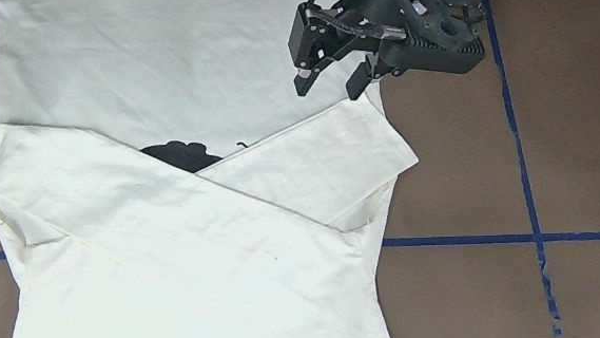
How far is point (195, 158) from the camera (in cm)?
87.9
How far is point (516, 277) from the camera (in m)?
0.840
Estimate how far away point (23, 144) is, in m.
0.855
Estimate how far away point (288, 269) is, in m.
0.824
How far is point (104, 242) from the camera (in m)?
0.820
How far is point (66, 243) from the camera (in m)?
0.820
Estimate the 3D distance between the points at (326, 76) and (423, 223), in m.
0.222
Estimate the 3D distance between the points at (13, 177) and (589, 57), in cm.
75.4
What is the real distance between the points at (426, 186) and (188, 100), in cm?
31.2
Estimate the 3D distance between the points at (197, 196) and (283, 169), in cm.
10.9
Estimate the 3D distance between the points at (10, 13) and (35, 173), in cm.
23.5
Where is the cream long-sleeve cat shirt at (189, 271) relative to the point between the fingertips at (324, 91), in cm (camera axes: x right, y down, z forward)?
-14.3, 19.5, 7.9
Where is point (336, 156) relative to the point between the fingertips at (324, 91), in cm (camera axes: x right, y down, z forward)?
3.1, 6.7, 14.9
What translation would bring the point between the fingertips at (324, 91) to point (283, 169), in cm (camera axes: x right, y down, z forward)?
-3.5, 8.2, 14.0
